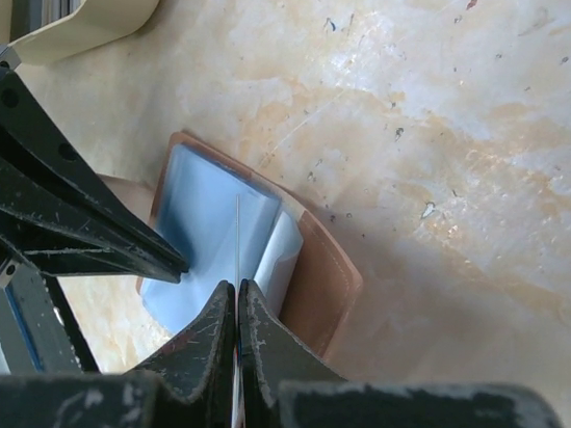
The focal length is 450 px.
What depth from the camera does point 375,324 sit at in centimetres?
17.7

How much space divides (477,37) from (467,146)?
0.116 feet

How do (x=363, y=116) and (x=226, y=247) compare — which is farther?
(x=226, y=247)

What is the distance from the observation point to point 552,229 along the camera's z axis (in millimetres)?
141

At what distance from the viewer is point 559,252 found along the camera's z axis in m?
0.140

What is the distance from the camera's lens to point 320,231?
0.615 feet

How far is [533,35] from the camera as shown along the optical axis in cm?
14.3

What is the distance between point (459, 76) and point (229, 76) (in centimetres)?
10.9

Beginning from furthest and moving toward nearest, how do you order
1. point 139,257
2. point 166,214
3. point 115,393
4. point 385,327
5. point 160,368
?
point 166,214 > point 139,257 > point 385,327 > point 160,368 > point 115,393

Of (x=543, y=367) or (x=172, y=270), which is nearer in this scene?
(x=543, y=367)

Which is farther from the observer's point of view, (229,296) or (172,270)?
(172,270)

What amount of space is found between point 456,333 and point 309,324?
5.9 cm

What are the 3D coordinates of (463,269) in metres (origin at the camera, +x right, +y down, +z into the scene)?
(0.060, 0.019, 0.157)

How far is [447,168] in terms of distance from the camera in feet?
0.524

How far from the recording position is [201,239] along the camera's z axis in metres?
0.221

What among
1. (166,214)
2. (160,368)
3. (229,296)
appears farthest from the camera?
(166,214)

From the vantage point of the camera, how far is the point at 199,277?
0.728 feet

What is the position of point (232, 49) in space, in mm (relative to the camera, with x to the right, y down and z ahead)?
(-26, -80, 219)

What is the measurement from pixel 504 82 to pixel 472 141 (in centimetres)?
2.0

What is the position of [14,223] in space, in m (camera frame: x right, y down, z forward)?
(-0.130, 0.005, 0.205)

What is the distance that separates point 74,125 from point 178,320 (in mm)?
178

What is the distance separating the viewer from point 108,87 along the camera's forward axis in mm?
288

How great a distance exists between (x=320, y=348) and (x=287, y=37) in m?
0.134
